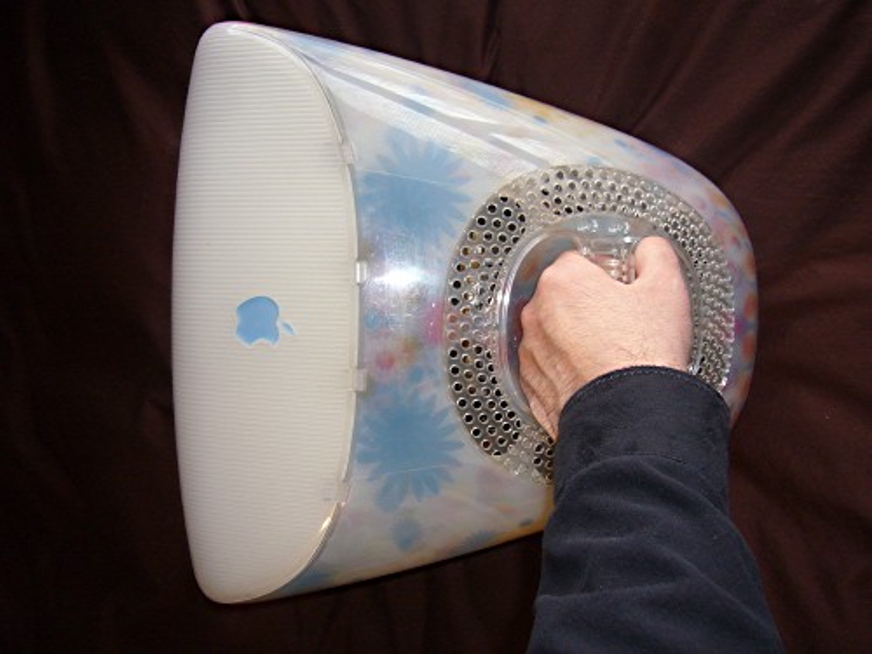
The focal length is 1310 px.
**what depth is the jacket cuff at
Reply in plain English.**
Approximately 75 centimetres.

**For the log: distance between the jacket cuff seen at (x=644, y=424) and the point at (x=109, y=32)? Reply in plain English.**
Just about 57 centimetres.

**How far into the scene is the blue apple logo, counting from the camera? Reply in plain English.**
Its depth is about 86 centimetres.

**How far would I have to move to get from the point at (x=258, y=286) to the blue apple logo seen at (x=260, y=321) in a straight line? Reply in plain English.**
roughly 2 centimetres

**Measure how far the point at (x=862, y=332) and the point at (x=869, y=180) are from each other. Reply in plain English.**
It comes to 11 centimetres.

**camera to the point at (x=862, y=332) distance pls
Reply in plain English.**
That's 94 centimetres.

